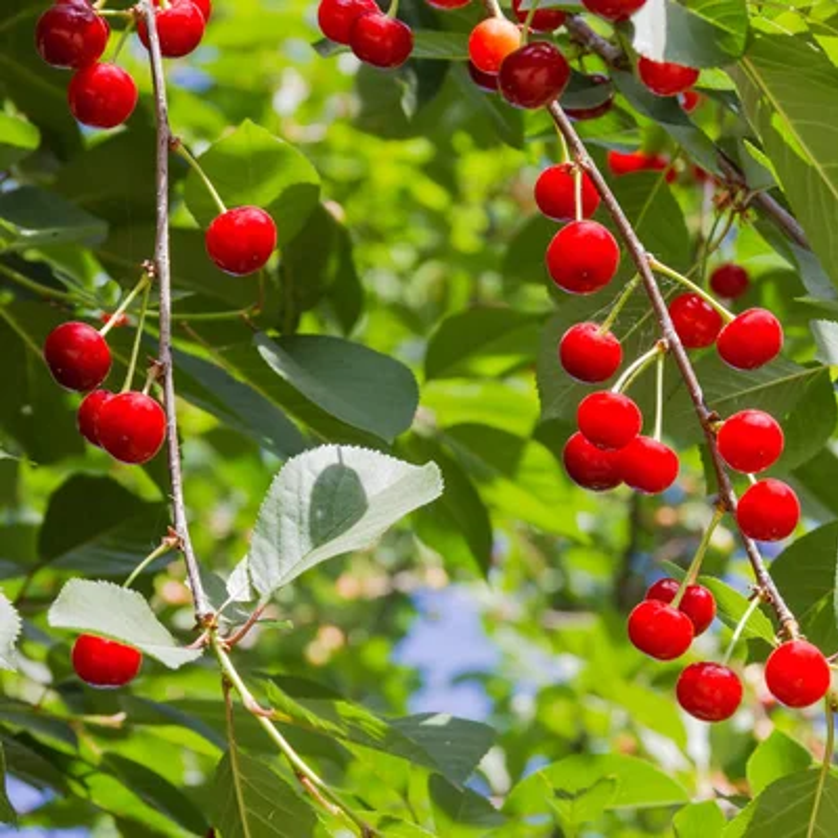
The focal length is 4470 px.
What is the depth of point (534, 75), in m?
1.349
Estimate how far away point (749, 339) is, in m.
1.390
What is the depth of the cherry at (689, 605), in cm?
137.2
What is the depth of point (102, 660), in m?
1.363
